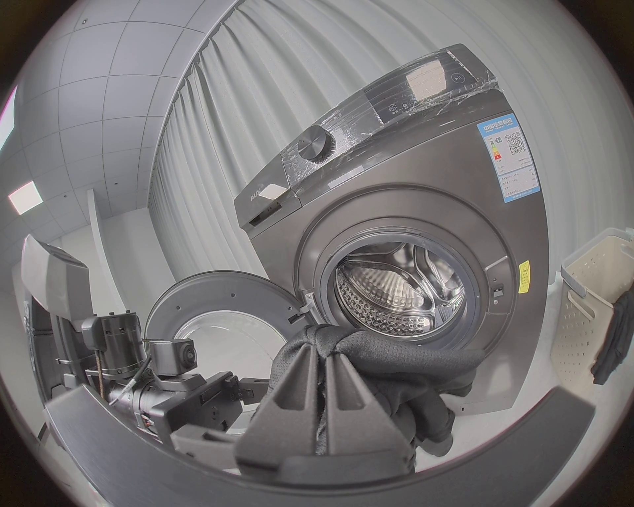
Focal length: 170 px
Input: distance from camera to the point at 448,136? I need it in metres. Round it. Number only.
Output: 0.16
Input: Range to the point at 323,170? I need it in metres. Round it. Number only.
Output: 0.27
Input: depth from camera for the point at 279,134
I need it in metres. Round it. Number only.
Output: 0.83
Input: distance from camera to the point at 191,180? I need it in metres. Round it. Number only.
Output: 1.40
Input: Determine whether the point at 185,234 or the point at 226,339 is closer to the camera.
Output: point at 226,339
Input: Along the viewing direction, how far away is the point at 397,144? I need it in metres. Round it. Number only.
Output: 0.20
